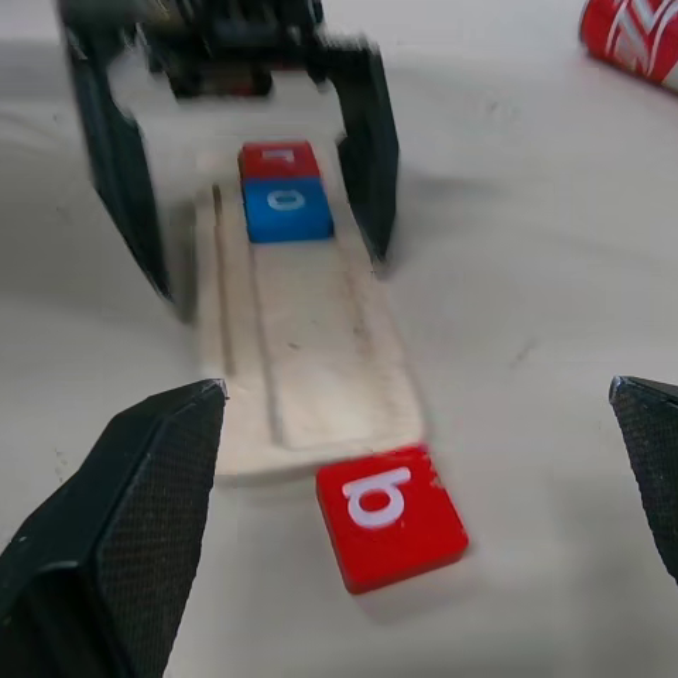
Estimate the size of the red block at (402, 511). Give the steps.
Actual size ~ 3.0 cm
Edges: (329, 535), (449, 497)
Size in pixels = sqrt((449 - 329)**2 + (535 - 497)**2) = 126 px
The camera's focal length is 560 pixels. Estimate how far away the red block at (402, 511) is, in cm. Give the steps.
Distance from the camera = focal length * actual size / size in pixels = 560 * 3.0 / 126 = 13.3 cm
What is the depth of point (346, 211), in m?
0.227
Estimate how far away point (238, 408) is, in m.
0.157
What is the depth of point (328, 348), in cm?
17.4
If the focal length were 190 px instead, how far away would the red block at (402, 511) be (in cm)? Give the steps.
Distance from the camera = focal length * actual size / size in pixels = 190 * 3.0 / 126 = 4.5 cm
